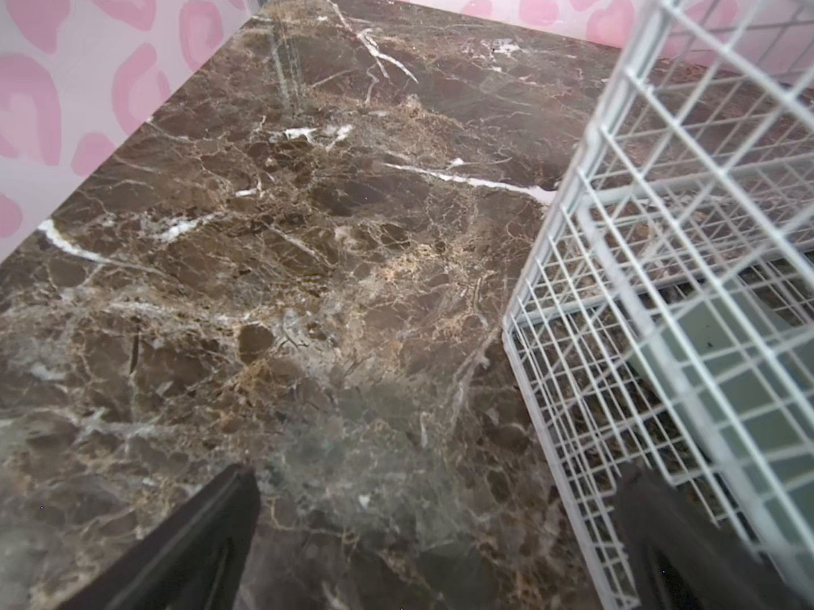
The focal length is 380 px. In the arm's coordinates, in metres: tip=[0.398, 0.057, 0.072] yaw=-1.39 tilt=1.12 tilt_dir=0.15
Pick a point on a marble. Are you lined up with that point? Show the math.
Marble: pixel (251, 303)
Where the gripper would land if lowered straight down: (424, 514)
Offset right in the image ≈ -0.084 m
Offset up in the image ≈ 0.079 m
Image right, in the arm's axes = (cos(yaw), sin(yaw)) = (cos(-1.39), sin(-1.39)) = (0.180, -0.984)
Image up, in the arm's axes = (-sin(yaw), cos(yaw)) = (0.984, 0.180)
Move = offset right × image right + offset up × image up = -0.084 × (0.180, -0.984) + 0.079 × (0.984, 0.180) = (0.063, 0.097) m
Target = tip + move = (0.398, 0.057) + (0.063, 0.097) = (0.461, 0.154) m
Distance to move = √(0.063² + 0.097²) = 0.116 m
Lined up (within 0.02 m)? 0.116 ≥ 0.02, so no
